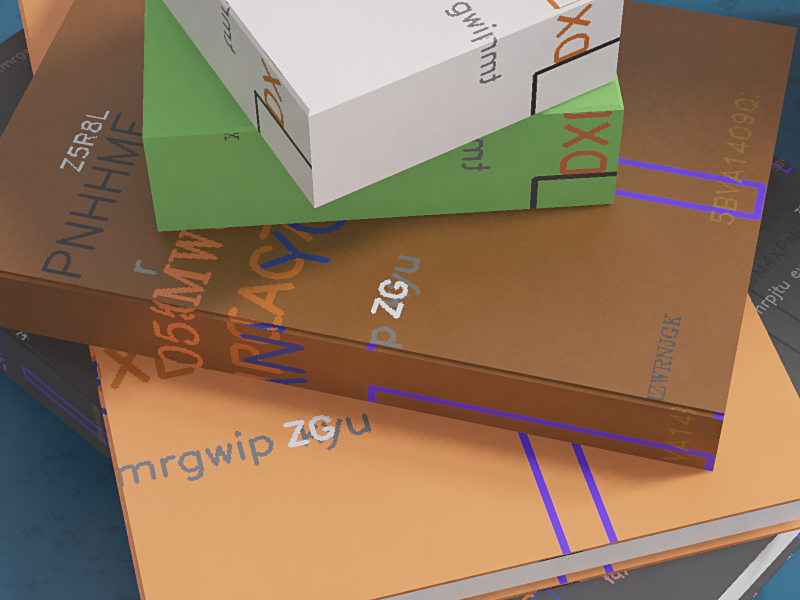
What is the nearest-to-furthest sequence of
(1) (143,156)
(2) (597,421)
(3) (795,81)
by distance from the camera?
1. (2) (597,421)
2. (1) (143,156)
3. (3) (795,81)

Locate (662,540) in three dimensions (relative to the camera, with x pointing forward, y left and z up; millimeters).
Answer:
(414, -56, -52)

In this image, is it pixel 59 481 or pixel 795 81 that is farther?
pixel 795 81

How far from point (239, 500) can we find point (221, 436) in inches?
0.68

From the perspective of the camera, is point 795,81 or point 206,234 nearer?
point 206,234

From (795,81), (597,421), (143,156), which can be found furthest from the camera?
(795,81)

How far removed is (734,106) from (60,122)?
159 mm

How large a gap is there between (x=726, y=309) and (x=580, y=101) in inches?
2.17

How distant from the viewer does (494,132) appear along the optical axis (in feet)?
1.365

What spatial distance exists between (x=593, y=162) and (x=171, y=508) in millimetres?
119

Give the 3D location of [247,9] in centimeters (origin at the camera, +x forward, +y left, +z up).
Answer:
(39.2, 3.1, 5.9)

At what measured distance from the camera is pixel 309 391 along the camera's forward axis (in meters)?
0.430

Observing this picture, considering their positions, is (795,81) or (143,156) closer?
(143,156)

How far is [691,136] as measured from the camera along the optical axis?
1.479 feet

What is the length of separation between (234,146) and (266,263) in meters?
0.029

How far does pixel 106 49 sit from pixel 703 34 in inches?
5.75

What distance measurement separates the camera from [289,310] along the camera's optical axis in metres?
0.419

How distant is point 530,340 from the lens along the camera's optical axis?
0.413 meters

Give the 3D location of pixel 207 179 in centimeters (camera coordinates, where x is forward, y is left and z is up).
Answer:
(42.1, 4.2, 2.6)

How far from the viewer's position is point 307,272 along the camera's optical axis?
42.6 cm

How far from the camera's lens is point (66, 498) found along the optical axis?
1.495ft

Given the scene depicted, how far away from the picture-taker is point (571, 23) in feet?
1.297

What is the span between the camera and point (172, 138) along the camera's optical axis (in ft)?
1.346
